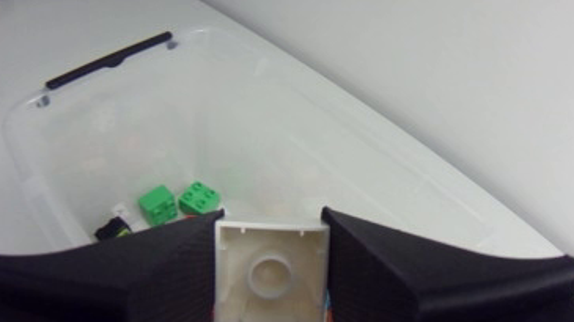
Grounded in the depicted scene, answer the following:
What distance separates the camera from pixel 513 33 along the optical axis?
342 millimetres

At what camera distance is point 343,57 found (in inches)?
21.08

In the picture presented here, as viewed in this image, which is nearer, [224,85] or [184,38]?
[184,38]

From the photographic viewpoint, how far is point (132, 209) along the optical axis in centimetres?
32.9

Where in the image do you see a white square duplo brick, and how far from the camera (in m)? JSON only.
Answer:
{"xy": [271, 272], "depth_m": 0.097}

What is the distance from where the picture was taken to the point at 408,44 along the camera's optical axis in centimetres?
45.0

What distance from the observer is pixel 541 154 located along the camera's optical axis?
39.2 cm

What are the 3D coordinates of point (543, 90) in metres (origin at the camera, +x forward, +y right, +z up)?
(0.350, 0.315, 0.077)

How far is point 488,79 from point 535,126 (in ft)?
0.296

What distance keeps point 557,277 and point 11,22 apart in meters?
0.817

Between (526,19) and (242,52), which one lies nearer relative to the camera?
(242,52)

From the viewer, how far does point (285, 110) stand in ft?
0.852

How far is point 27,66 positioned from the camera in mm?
451

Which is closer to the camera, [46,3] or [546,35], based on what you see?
[546,35]

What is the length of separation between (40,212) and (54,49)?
18.96 inches

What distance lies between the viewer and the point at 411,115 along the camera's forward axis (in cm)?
50.9

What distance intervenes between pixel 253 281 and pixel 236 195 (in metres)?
0.258

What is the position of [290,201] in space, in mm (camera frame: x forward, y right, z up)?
(302, 3, -35)
